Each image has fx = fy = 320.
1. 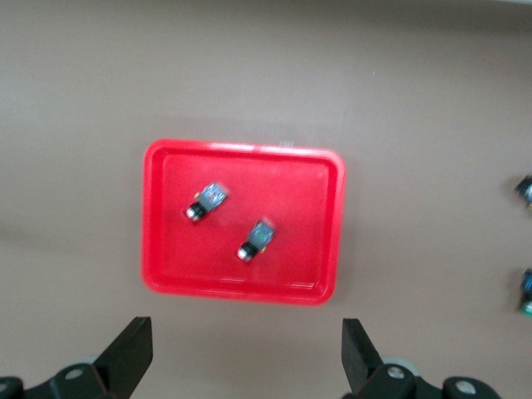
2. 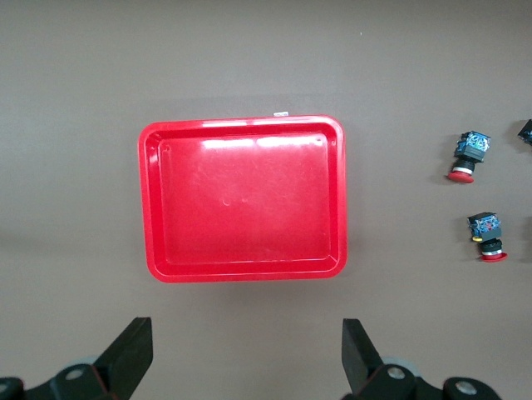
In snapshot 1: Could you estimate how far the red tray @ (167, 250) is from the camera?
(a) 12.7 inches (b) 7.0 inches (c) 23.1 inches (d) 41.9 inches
c
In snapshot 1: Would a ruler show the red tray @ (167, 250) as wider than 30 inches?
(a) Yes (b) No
b
